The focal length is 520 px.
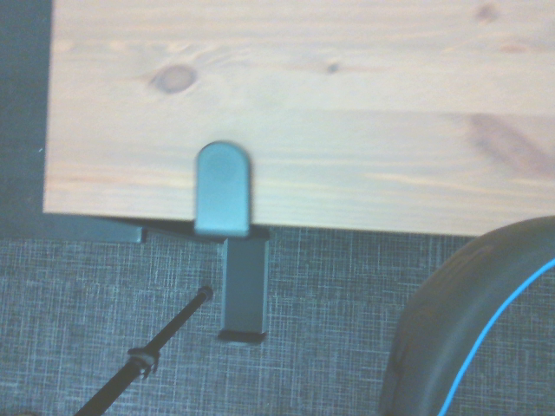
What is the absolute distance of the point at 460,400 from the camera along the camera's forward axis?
104.4 centimetres

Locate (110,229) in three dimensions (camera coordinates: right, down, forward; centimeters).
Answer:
(-21.7, 3.4, 68.2)

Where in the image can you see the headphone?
[473, 328]

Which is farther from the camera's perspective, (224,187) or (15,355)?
(15,355)

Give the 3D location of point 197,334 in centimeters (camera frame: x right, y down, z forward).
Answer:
(-16.9, 27.2, 109.5)

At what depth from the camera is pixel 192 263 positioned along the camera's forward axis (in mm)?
1118

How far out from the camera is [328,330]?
42.19 inches

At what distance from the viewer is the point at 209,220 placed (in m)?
0.360

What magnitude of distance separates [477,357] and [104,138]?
2.992 ft

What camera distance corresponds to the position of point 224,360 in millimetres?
1083

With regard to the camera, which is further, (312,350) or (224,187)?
(312,350)

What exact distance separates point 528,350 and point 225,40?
93.6cm

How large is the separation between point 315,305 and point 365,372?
0.535 feet

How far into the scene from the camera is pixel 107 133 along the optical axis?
386mm

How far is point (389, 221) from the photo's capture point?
0.356m

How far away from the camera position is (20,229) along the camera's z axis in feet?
2.296

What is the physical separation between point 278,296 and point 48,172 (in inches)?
29.63
